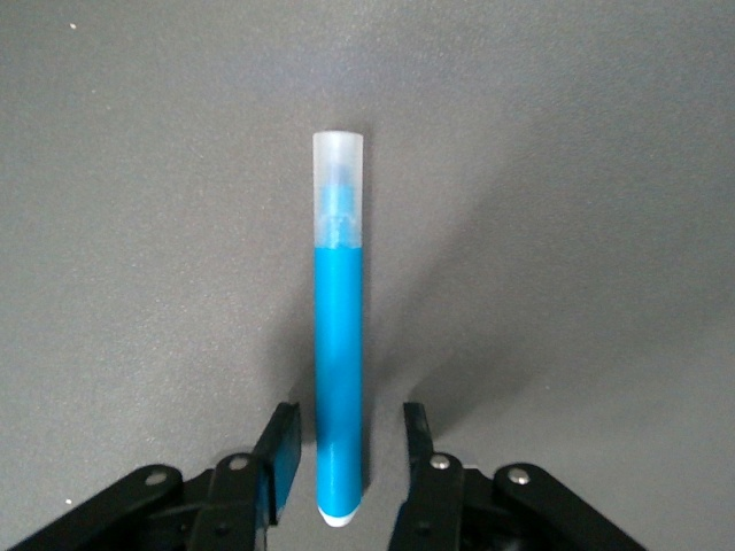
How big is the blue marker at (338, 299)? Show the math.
Real size: about 13.2 cm
Opposite edges: (338, 131), (338, 526)
Apparent size = 526 - 131 = 395 px
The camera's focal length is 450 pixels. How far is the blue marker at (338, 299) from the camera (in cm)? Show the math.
Distance = focal length * real size / apparent size = 450 * 13.2 / 395 = 15.0 cm
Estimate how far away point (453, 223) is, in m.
0.146
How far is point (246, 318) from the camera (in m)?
0.152
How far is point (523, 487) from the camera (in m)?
0.104
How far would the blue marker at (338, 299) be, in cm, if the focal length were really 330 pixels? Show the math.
Distance = focal length * real size / apparent size = 330 * 13.2 / 395 = 11.0 cm
